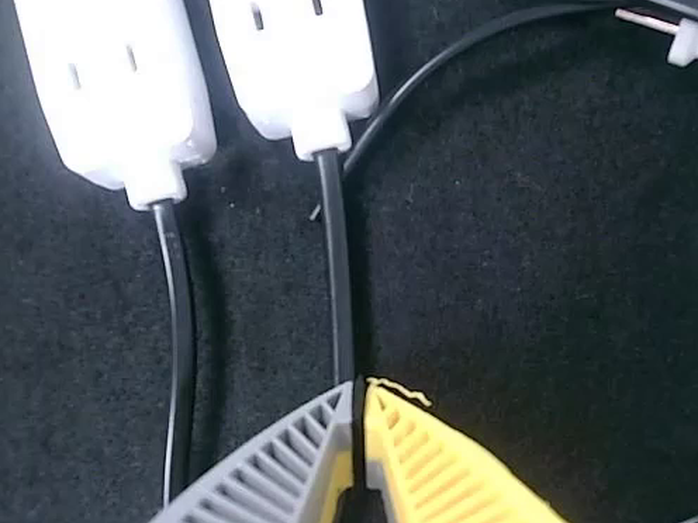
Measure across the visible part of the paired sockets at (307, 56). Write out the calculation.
Actual size ≈ 2.8 cm
Opposite edges: (228, 72), (370, 44)
Apparent size = √((370 - 228)² + (72 - 44)²) = 145 px
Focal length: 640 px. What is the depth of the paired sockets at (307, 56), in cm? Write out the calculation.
Distance from the camera = focal length · actual size / apparent size = 640 · 2.8 / 145 = 12.4 cm
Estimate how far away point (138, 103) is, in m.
0.13
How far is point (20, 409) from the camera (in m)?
0.14
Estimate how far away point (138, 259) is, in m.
0.14
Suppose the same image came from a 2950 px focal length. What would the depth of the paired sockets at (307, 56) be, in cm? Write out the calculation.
Distance from the camera = focal length · actual size / apparent size = 2950 · 2.8 / 145 = 57.0 cm
